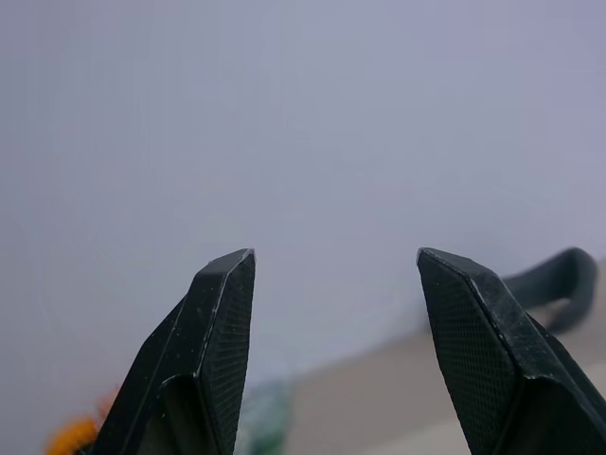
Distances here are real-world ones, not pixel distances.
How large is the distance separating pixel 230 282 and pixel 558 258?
1.777ft

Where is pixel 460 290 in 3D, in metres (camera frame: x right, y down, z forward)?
(0.032, 0.013, 0.075)

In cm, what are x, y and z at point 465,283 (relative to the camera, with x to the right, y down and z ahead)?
(3.2, 1.1, 7.4)

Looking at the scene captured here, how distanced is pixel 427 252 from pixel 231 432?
62 millimetres

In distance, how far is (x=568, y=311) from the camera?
0.444m

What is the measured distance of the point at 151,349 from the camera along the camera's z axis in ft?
0.214

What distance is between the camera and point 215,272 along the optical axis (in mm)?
78

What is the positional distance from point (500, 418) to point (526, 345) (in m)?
0.013

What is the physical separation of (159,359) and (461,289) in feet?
0.192

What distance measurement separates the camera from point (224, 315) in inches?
2.85

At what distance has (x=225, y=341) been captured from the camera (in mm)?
71

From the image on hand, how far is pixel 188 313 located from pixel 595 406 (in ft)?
0.220

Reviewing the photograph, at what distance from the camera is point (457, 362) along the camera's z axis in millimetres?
79

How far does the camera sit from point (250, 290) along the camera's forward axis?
0.096 metres

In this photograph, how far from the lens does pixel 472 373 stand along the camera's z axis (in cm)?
7.2

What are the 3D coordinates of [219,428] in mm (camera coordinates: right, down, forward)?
(-15, 36, 67)

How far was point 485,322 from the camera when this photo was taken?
66 millimetres
